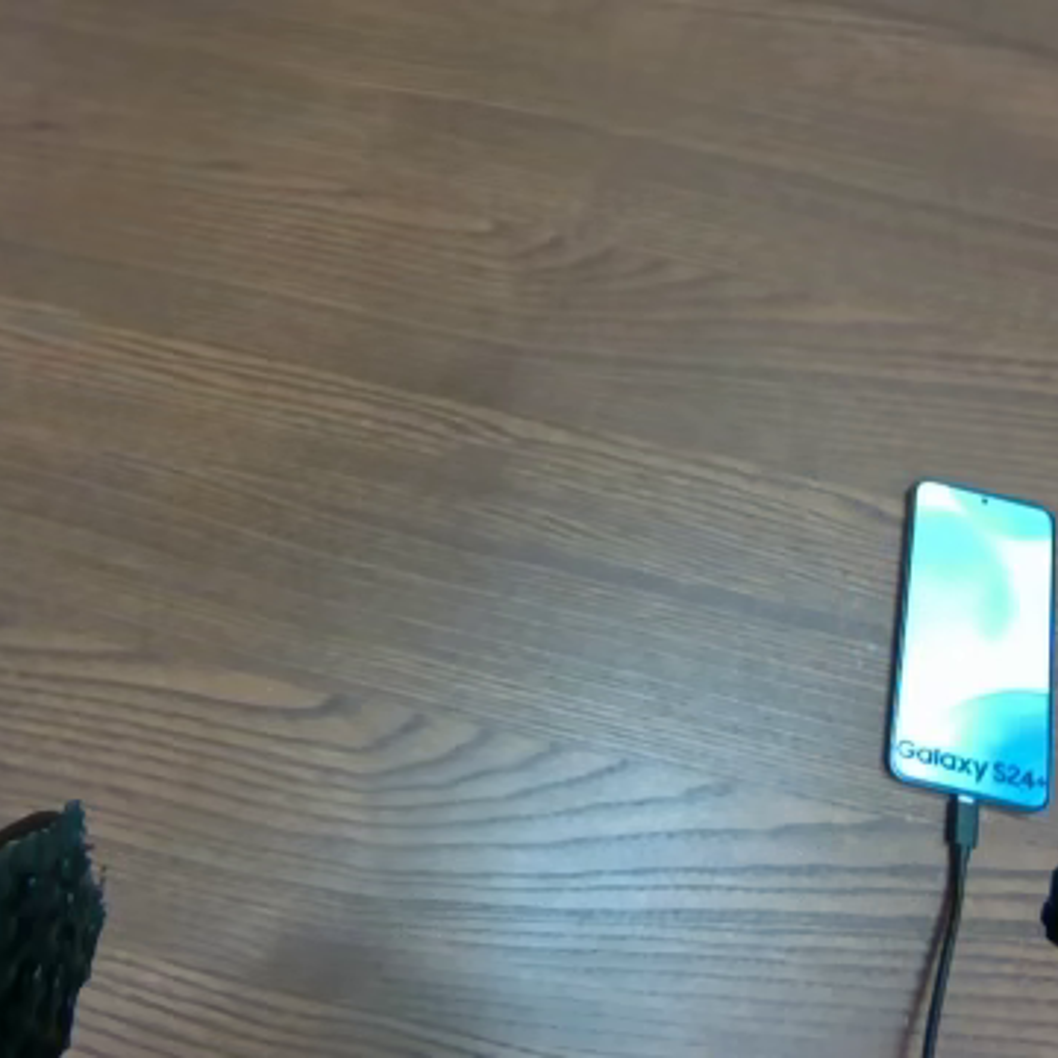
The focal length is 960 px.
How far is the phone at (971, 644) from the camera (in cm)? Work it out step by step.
Real size: about 7.7 cm
Edges: (898, 639), (1053, 650)
Size in pixels = sqrt((1053 - 898)^2 + (650 - 639)^2) = 155 px
Depth = focal length * real size / size in pixels = 960 * 7.7 / 155 = 47.7 cm
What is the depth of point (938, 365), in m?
0.53
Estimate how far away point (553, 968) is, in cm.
39.3
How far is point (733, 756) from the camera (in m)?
0.43
